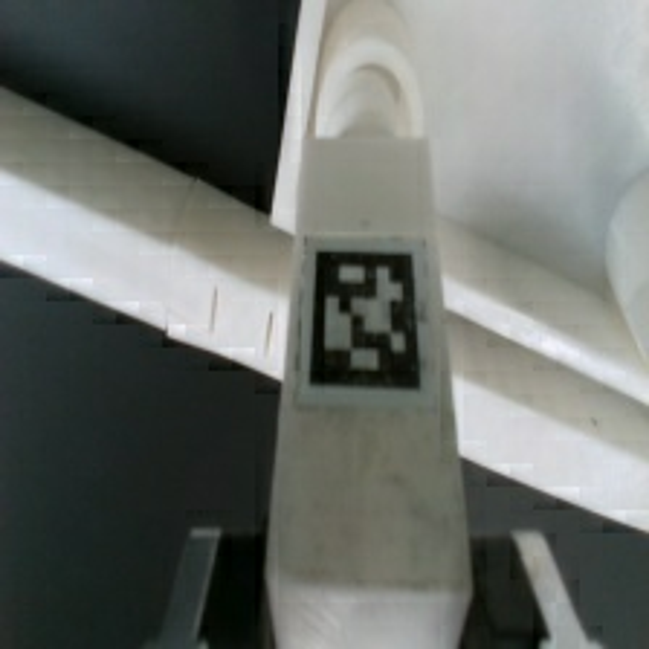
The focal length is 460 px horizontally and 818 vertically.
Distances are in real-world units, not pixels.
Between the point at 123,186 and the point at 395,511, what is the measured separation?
130 mm

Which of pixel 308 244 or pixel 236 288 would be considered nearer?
pixel 308 244

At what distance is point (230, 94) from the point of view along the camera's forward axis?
0.166 m

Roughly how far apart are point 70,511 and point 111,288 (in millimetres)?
120

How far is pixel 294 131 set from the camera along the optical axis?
0.129 meters

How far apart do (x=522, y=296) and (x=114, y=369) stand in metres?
0.173

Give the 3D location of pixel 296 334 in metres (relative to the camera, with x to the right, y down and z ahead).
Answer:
(-0.006, 0.001, 0.079)

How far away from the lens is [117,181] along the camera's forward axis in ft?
0.525

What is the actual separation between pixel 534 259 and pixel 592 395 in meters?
0.040

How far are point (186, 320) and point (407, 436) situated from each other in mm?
109

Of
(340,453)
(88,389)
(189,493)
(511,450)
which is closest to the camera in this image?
(340,453)

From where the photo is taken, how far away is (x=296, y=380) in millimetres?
75

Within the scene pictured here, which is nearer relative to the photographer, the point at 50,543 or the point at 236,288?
the point at 236,288

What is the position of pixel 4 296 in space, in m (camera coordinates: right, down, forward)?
(-0.139, -0.005, 0.196)

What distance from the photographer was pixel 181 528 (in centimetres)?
24.2

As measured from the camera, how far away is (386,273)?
8.4 cm

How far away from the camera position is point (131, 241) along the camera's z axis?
0.499 ft

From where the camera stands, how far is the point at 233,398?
0.212 meters

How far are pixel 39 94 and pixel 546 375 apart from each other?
201 millimetres

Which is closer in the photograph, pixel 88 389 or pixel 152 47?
pixel 152 47

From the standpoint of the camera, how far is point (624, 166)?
165 mm

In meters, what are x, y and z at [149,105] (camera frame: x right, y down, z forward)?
(-0.066, -0.044, 0.169)

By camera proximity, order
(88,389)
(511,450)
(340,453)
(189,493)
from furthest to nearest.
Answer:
(189,493)
(88,389)
(511,450)
(340,453)
